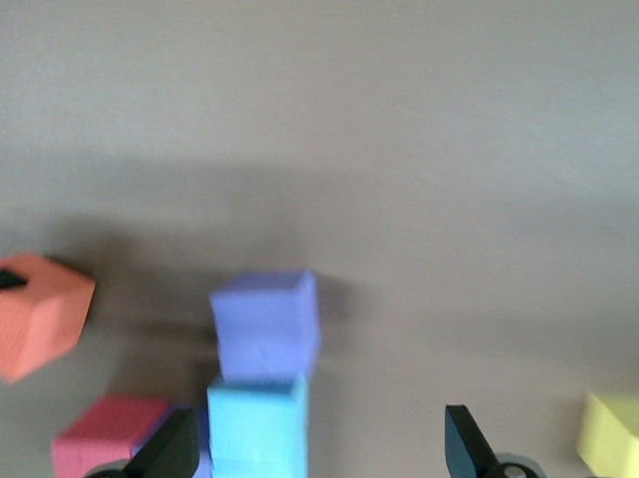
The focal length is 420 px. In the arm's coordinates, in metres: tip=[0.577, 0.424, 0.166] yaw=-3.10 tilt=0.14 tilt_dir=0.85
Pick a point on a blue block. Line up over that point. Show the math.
Blue block: pixel (266, 311)
Where the gripper would land: (354, 292)
Offset right in the picture: about -0.053 m
Offset up in the picture: about 0.004 m
Picture right, in the arm's axes = (cos(yaw), sin(yaw)) = (cos(-3.10), sin(-3.10)) = (-0.999, -0.042)
Picture up, in the arm's axes = (-sin(yaw), cos(yaw)) = (0.042, -0.999)
Move = offset right * picture right + offset up * picture up = -0.053 * (-0.999, -0.042) + 0.004 * (0.042, -0.999) = (0.053, -0.002) m
Target = tip + move = (0.577, 0.424) + (0.053, -0.002) = (0.630, 0.422) m
Length of the move = sqrt(0.053^2 + (-0.002)^2) = 0.053 m
Lined up to begin with (within 0.02 m)? 0.053 >= 0.02, so no
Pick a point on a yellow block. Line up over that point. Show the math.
Yellow block: pixel (637, 438)
Where the gripper would land: (354, 292)
Offset right in the picture: about 0.198 m
Offset up in the picture: about -0.089 m
Picture right, in the arm's axes = (cos(yaw), sin(yaw)) = (cos(-3.10), sin(-3.10)) = (-0.999, -0.042)
Picture up, in the arm's axes = (-sin(yaw), cos(yaw)) = (0.042, -0.999)
Move = offset right * picture right + offset up * picture up = 0.198 * (-0.999, -0.042) + (-0.089) * (0.042, -0.999) = (-0.202, 0.081) m
Target = tip + move = (0.577, 0.424) + (-0.202, 0.081) = (0.375, 0.505) m
Length of the move = sqrt((-0.202)^2 + 0.081^2) = 0.218 m
Lined up to begin with (within 0.02 m)? 0.218 >= 0.02, so no
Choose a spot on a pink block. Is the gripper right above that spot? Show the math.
Pink block: pixel (110, 433)
Where the gripper would land: (354, 292)
Offset right in the picture: about -0.176 m
Offset up in the picture: about -0.094 m
Picture right, in the arm's axes = (cos(yaw), sin(yaw)) = (cos(-3.10), sin(-3.10)) = (-0.999, -0.042)
Picture up, in the arm's axes = (-sin(yaw), cos(yaw)) = (0.042, -0.999)
Move = offset right * picture right + offset up * picture up = -0.176 * (-0.999, -0.042) + (-0.094) * (0.042, -0.999) = (0.172, 0.101) m
Target = tip + move = (0.577, 0.424) + (0.172, 0.101) = (0.749, 0.525) m
Length of the move = sqrt(0.172^2 + 0.101^2) = 0.199 m
Lined up (within 0.02 m)? 0.199 >= 0.02, so no
